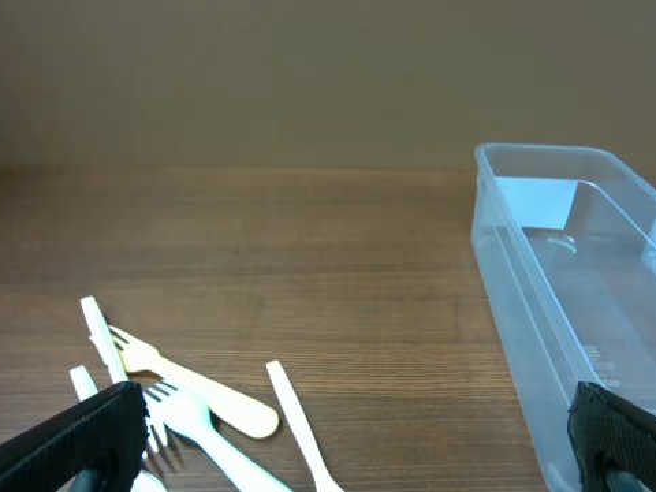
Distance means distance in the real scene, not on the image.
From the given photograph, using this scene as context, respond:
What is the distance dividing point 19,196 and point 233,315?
0.372 metres

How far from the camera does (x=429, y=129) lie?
22.93 inches

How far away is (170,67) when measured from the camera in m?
0.564

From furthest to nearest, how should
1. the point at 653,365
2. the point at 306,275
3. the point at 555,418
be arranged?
the point at 306,275, the point at 653,365, the point at 555,418

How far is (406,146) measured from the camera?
597mm

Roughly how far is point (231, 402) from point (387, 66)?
0.433 m

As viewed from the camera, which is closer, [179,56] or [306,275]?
[306,275]

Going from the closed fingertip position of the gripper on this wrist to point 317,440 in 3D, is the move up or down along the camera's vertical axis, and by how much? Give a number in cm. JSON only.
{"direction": "down", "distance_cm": 8.5}

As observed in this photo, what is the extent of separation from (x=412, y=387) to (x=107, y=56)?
0.534m

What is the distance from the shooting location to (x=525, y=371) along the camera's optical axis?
27.7 cm

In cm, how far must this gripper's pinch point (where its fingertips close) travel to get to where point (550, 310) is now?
16.3

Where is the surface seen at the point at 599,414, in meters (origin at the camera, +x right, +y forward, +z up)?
(0.051, 0.080, -0.032)

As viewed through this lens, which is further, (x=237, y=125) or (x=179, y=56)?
(x=237, y=125)

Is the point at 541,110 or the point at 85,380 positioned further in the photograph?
the point at 541,110

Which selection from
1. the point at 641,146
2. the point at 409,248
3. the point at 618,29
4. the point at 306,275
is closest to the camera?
the point at 306,275

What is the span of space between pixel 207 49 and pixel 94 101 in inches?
6.66

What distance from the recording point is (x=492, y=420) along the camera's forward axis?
27.8 centimetres

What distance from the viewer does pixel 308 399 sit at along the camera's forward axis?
297mm

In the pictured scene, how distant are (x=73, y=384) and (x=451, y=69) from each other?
0.507 metres

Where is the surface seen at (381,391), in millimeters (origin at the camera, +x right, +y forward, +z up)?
(37, 300, -99)

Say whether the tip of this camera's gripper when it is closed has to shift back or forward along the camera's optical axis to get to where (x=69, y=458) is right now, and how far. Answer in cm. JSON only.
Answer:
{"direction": "back", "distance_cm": 2.1}

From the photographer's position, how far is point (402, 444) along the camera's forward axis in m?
0.266

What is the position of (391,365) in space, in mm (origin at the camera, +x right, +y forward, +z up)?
(46, 320, -87)

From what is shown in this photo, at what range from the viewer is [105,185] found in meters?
0.586

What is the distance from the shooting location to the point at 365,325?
355 mm

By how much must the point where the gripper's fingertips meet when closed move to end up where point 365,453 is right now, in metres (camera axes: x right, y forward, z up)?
(0.017, 0.168, -0.090)

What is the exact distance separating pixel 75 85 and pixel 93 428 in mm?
623
